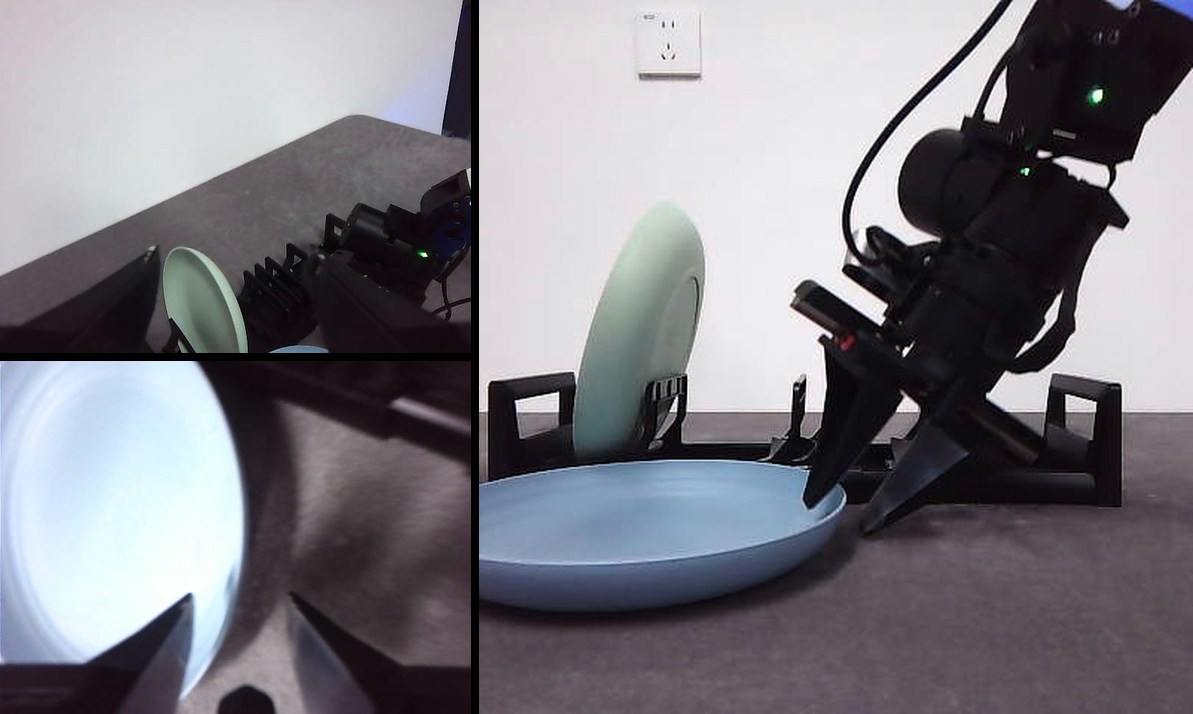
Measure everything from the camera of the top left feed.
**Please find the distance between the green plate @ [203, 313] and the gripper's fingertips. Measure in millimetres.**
Estimated at 414mm.

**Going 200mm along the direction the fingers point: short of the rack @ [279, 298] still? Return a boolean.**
true

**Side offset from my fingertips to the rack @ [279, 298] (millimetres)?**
It comes to 69mm right.

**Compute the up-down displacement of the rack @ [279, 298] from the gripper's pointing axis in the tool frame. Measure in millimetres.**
The rack @ [279, 298] is 273mm down.

